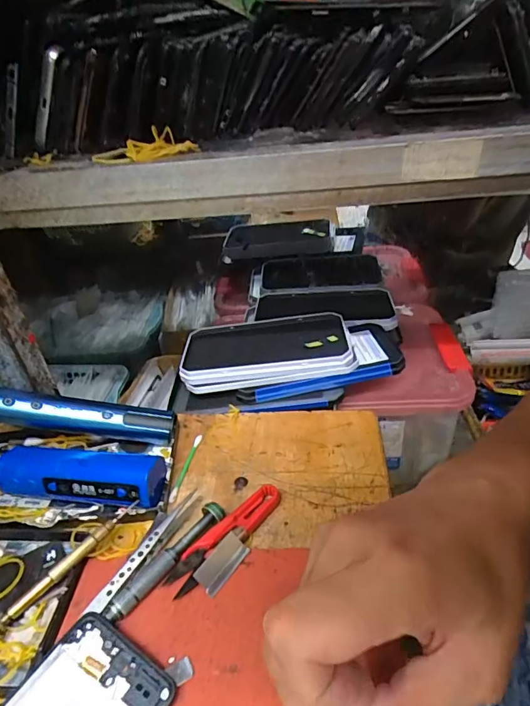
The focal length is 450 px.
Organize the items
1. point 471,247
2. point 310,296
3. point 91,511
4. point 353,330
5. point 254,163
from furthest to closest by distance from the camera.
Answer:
point 471,247, point 310,296, point 353,330, point 91,511, point 254,163

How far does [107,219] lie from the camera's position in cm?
33.4

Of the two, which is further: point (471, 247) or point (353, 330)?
point (471, 247)

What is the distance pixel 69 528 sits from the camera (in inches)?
13.11

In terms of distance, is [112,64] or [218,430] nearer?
[112,64]

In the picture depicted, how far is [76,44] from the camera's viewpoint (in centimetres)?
31.8

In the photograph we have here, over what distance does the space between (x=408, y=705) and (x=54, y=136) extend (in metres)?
0.419

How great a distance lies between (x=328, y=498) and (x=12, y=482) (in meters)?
0.246

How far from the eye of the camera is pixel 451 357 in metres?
0.510

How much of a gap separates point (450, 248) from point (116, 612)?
2.634ft

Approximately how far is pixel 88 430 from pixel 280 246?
413 mm

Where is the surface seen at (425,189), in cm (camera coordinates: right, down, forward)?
(10.8, -11.0, 30.4)

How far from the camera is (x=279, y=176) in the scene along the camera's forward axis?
0.999ft

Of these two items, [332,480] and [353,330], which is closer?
[332,480]

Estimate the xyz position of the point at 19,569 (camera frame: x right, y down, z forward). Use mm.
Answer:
(-167, 147, 306)

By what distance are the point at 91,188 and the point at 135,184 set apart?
33mm

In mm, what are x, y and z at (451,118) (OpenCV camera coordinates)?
(129, -162, 312)

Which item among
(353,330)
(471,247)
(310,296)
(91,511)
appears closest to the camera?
(91,511)

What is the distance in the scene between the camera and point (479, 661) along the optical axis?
168mm

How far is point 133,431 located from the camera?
1.259 feet

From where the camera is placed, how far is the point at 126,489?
0.331 metres

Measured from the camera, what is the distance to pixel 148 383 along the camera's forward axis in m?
0.608

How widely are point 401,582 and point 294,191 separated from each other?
247 mm
